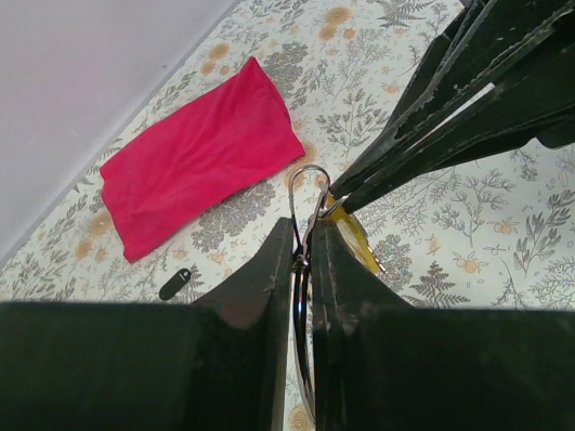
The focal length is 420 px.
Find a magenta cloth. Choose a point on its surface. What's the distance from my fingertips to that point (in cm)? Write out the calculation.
Where the fingertips would meet: pixel (301, 230), depth ≈ 14.9 cm
Magenta cloth: pixel (229, 139), depth ≈ 61.5 cm
Ahead = object depth − fingertip depth = 61.5 − 14.9 = 46.6 cm
Right of the fingertips ≈ -11.8 cm
Down from the fingertips ≈ -7.4 cm
Straight-line distance = √(ahead² + right² + down²) = √(46.6² + (-11.8)² + (-7.4)²) = 48.6 cm
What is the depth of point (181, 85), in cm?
74.2
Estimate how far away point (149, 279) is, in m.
0.554
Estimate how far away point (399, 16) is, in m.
0.672
